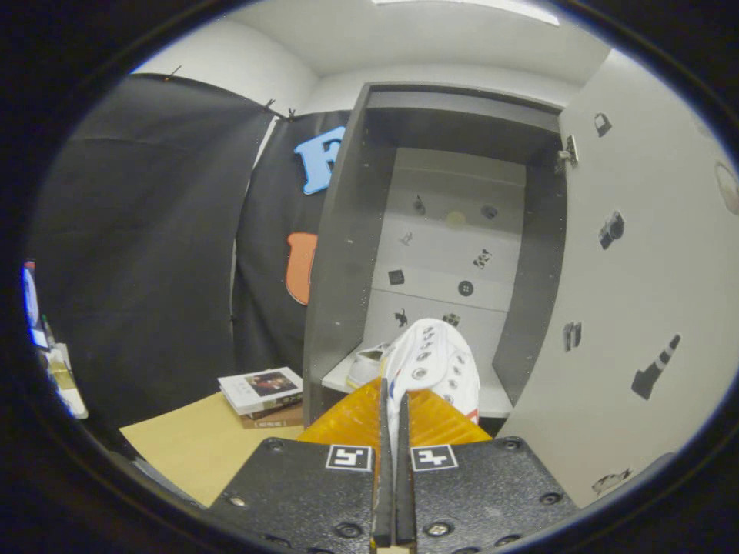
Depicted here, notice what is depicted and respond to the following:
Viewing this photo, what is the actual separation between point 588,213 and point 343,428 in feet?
1.217

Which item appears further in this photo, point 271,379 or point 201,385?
point 201,385

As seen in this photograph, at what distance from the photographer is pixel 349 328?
1.730 ft

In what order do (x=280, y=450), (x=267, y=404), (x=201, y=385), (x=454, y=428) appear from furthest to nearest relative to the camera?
(x=201, y=385) → (x=267, y=404) → (x=454, y=428) → (x=280, y=450)

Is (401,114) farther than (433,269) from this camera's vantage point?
No

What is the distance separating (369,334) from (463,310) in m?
0.252

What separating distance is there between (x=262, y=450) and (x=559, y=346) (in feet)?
1.172

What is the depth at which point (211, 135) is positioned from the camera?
2.532ft

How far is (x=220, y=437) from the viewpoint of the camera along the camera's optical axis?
18.45 inches

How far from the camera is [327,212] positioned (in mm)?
362

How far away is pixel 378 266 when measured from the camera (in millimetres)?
643

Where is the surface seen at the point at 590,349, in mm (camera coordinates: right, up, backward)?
(236, -88, -182)

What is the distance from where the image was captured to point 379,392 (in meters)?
0.126

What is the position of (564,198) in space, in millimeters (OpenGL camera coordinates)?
(313, 153, -302)

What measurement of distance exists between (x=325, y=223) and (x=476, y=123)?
378 mm

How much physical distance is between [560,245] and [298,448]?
43.1 cm

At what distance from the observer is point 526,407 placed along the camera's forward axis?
28.3cm

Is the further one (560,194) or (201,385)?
(201,385)

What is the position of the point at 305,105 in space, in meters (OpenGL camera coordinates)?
(-0.382, 1.104, -1.057)

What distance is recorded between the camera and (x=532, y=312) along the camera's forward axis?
0.390m

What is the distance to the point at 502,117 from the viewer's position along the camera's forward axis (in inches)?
12.73

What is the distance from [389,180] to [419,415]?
64.2 centimetres

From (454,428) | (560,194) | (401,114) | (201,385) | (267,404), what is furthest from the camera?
(201,385)
